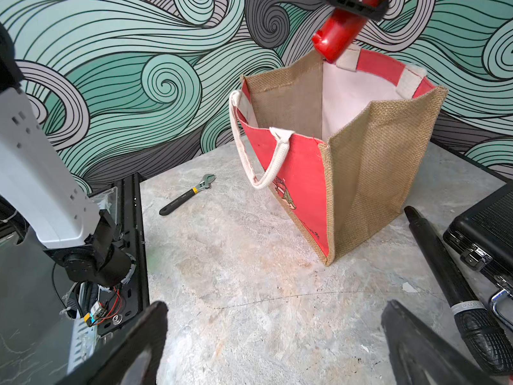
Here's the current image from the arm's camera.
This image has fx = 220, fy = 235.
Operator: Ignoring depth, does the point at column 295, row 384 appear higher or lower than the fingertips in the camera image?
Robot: Lower.
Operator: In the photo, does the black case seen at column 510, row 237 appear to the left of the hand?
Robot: no
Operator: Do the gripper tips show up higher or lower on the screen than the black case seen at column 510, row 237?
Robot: Lower.
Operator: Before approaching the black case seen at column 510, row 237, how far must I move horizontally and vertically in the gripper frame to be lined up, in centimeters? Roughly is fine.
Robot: 34 cm right; 11 cm down.
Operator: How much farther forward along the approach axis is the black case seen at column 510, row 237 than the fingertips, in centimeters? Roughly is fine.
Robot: Approximately 19 cm.
